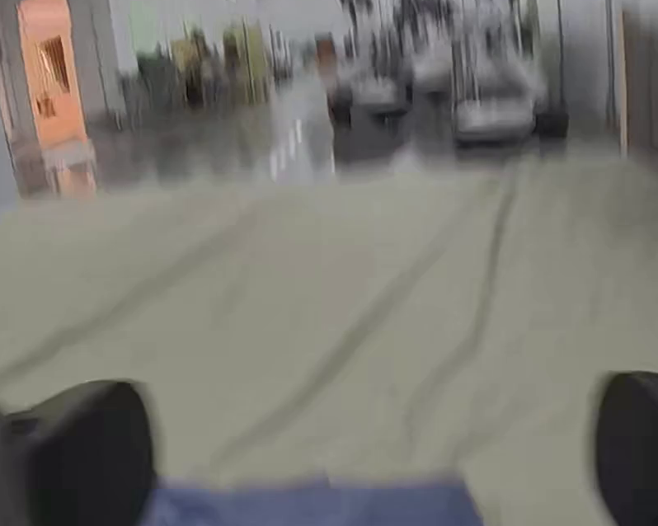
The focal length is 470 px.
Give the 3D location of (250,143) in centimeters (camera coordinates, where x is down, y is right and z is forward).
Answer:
(-120.7, -81.9, 465.3)

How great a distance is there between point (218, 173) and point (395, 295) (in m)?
3.252

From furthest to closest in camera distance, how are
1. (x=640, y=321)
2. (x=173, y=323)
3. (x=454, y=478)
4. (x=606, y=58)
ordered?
(x=606, y=58) > (x=173, y=323) > (x=640, y=321) > (x=454, y=478)

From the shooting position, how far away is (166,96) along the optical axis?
6926 millimetres

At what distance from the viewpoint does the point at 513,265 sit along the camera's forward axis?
683 mm

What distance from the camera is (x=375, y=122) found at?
4.035 meters

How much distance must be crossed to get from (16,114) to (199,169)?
5359 mm

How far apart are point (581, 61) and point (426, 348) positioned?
156.34 inches

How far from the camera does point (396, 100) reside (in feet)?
13.009

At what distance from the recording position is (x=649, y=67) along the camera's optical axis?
87.6cm

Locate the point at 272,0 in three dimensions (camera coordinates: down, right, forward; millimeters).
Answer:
(-4362, -1028, 7007)

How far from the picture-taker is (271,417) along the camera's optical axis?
0.465 meters

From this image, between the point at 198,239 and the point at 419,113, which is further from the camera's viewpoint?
the point at 419,113

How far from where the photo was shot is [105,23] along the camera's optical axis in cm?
633.0

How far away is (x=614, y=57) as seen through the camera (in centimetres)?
282.6

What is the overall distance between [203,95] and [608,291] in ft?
24.759

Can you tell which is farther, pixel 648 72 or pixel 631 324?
pixel 648 72

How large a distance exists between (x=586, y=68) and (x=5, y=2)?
8615mm

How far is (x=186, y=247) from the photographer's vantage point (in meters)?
0.903

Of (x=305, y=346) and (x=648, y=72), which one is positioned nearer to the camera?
(x=305, y=346)

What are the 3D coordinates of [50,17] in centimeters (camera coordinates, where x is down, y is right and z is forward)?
(-381.5, -478.1, 622.6)

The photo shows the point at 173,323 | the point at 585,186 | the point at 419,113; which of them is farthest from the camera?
the point at 419,113

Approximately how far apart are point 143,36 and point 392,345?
7.574 meters
